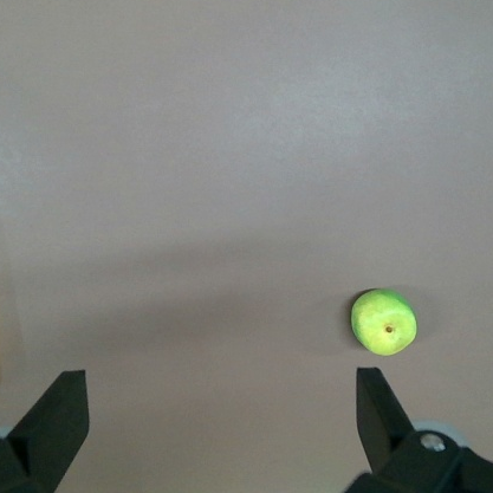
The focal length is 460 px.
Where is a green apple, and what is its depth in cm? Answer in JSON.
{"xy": [384, 324], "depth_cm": 56.6}
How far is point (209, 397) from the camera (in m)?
0.649
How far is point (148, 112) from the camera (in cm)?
61.6
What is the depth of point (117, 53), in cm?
61.0
